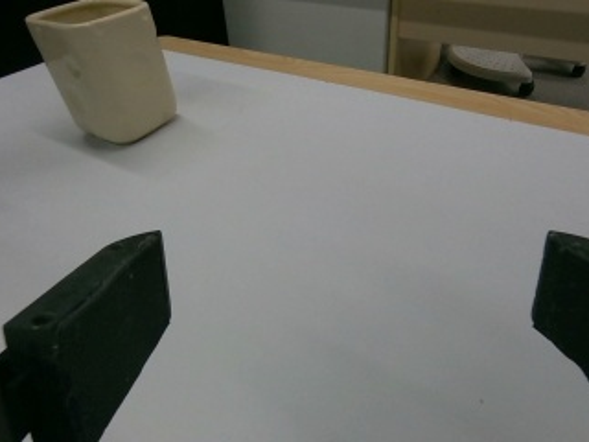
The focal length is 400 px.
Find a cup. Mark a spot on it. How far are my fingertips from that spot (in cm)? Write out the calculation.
Where the fingertips would meet: pixel (345, 243), depth ≈ 11.2 cm
Cup: pixel (94, 35), depth ≈ 30.7 cm
Ahead = object depth - fingertip depth = 30.7 - 11.2 = 19.5 cm
Right of the fingertips ≈ -17.8 cm
Down from the fingertips ≈ -14.9 cm
Distance = √(ahead² + right² + down²) = √(19.5² + (-17.8)² + (-14.9)²) = 30.3 cm
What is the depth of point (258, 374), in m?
0.20
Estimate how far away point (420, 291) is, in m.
0.23
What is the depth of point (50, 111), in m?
0.44
